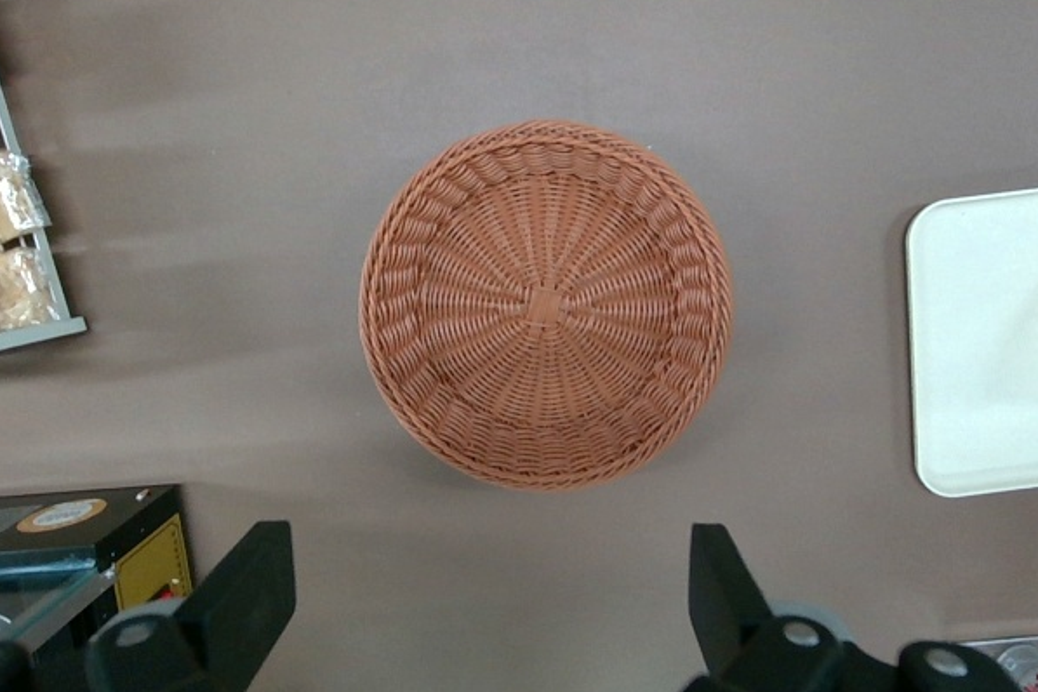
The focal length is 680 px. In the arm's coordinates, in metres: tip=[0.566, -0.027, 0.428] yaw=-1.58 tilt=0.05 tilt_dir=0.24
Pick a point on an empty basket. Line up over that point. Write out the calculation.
Empty basket: pixel (546, 305)
Going straight down, the gripper lands at: (536, 321)
Error right in the image ≈ 0.009 m
Error up in the image ≈ 0.015 m
Image right, in the arm's axes = (cos(yaw), sin(yaw)) = (cos(-1.58), sin(-1.58)) = (-0.009, -1.000)
Image up, in the arm's axes = (-sin(yaw), cos(yaw)) = (1.000, -0.009)
Move = error right × image right + error up × image up = 0.009 × (-0.009, -1.000) + 0.015 × (1.000, -0.009) = (0.015, -0.009) m
New position = tip + move = (0.566, -0.027) + (0.015, -0.009) = (0.581, -0.036) m
Distance to move = √(0.015² + (-0.009)²) = 0.017 m
Lined up before the move (within 0.02 m)? 0.017 < 0.02, so yes
